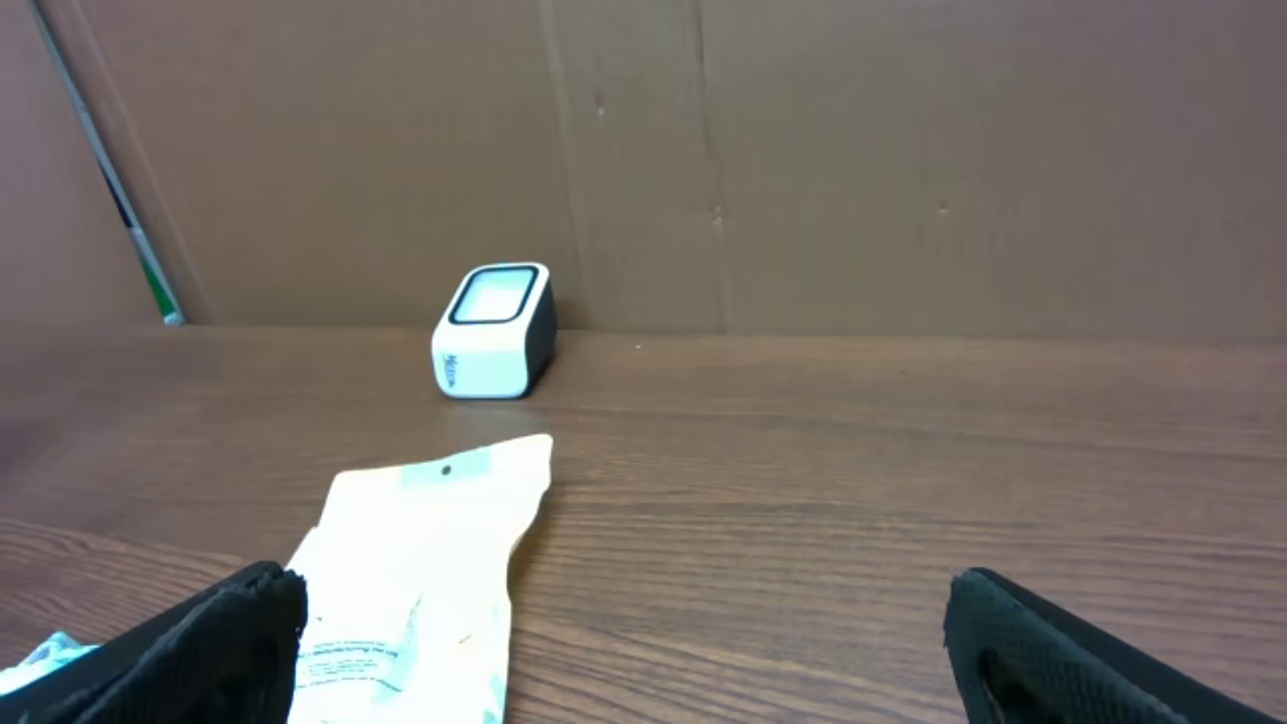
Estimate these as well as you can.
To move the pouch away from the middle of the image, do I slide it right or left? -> Left.
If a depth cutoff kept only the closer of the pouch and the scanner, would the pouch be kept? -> Yes.
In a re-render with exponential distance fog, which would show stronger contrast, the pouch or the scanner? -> The pouch.
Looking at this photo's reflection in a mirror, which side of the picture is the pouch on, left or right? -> Right.
